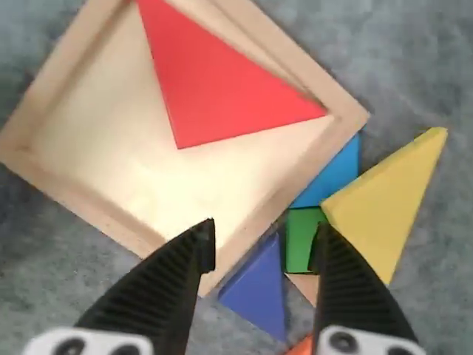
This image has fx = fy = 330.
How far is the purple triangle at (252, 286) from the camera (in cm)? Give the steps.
Actual size ≈ 3.3 cm
Opposite edges: (222, 287), (284, 285)
Apparent size = √((284 − 222)² + (287 − 285)²) = 62 px
Distance from the camera = focal length × actual size ÷ apparent size = 330 × 3.3 ÷ 62 = 17.6 cm
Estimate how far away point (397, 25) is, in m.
0.15
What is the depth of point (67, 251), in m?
0.17
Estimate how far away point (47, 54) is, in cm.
14.4
